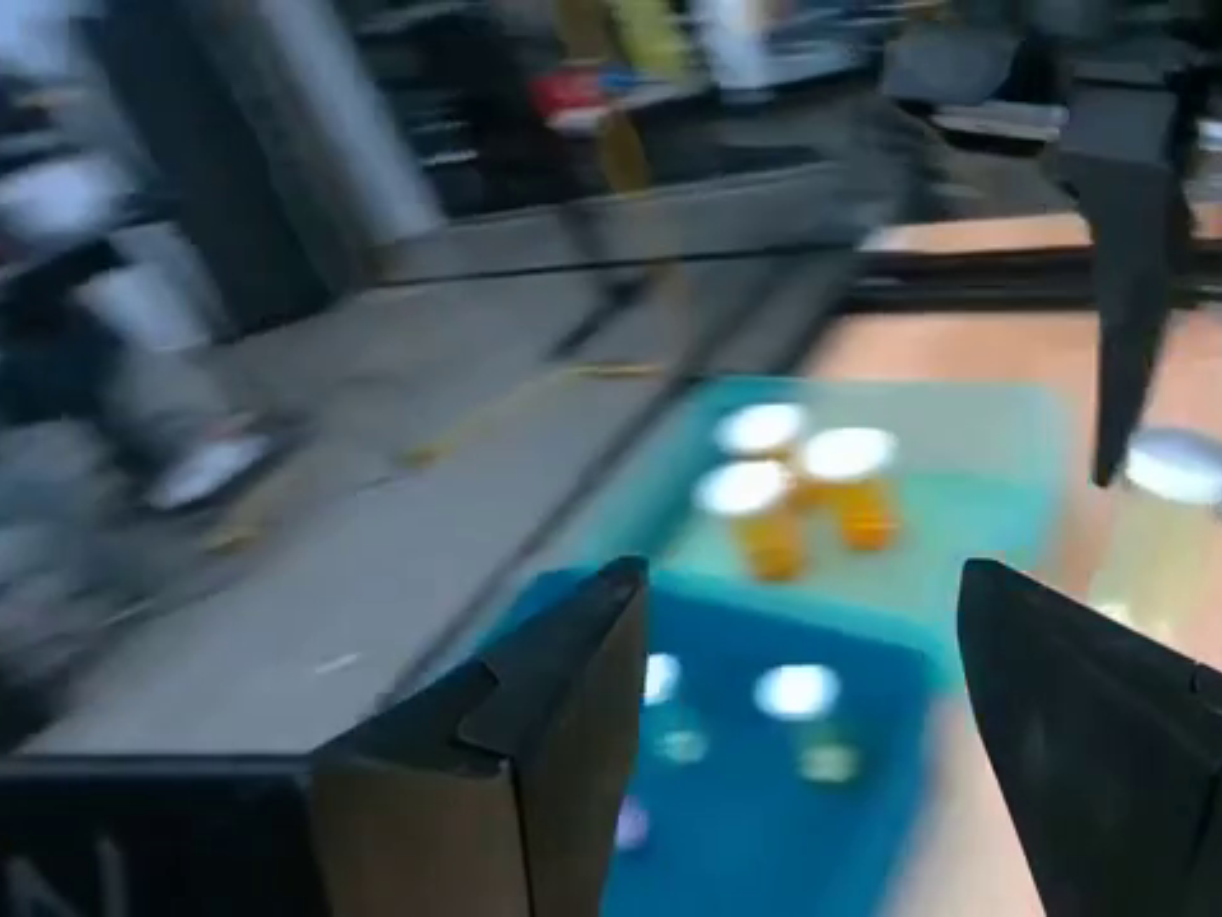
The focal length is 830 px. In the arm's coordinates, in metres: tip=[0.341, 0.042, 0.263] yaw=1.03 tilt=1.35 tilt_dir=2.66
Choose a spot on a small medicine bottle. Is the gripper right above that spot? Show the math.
Small medicine bottle: at (1182, 472)
Where the gripper would land: below the image
Offset right in the image ≈ 0.084 m
Offset up in the image ≈ 0.078 m
Image right, in the arm's axes = (cos(yaw), sin(yaw)) = (cos(1.03), sin(1.03)) = (0.515, 0.857)
Image up, in the arm's axes = (-sin(yaw), cos(yaw)) = (-0.857, 0.515)
Move = offset right × image right + offset up × image up = 0.084 × (0.515, 0.857) + 0.078 × (-0.857, 0.515) = (-0.024, 0.112) m
New position = tip + move = (0.341, 0.042) + (-0.024, 0.112) = (0.317, 0.154) m
Length of the move = √((-0.024)² + 0.112²) = 0.115 m
Lined up (within 0.02 m)? 0.115 ≥ 0.02, so no
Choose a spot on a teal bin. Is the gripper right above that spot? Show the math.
Teal bin: at (983, 462)
Where the gripper would land: below the image
Offset right in the image ≈ 0.089 m
Offset up in the image ≈ 0.359 m
Image right, in the arm's axes = (cos(yaw), sin(yaw)) = (cos(1.03), sin(1.03)) = (0.515, 0.857)
Image up, in the arm's axes = (-sin(yaw), cos(yaw)) = (-0.857, 0.515)
Move = offset right × image right + offset up × image up = 0.089 × (0.515, 0.857) + 0.359 × (-0.857, 0.515) = (-0.262, 0.261) m
New position = tip + move = (0.341, 0.042) + (-0.262, 0.261) = (0.079, 0.303) m
Length of the move = √((-0.262)² + 0.261²) = 0.370 m
Lined up (within 0.02 m)? 0.370 ≥ 0.02, so no
